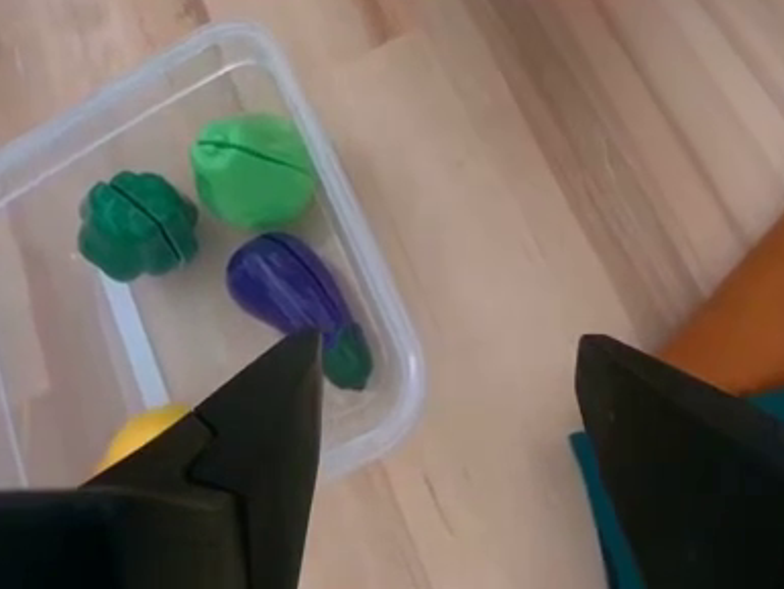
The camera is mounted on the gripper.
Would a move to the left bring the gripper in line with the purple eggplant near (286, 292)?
yes
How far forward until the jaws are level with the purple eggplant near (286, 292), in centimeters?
13.7 cm
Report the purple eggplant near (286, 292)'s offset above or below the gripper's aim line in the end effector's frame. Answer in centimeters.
down by 4.9 cm
